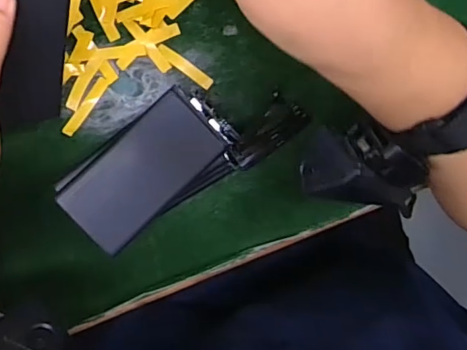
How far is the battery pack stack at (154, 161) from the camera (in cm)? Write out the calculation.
Opposite edges: (78, 226), (204, 113)
Actual size ≈ 9.3 cm
Size in the image = √((204 − 78)² + (226 − 113)²) = 169 px
Focal length ≈ 480 px
Depth = focal length × actual size ÷ size in the image = 480 × 9.3 ÷ 169 = 26.4 cm
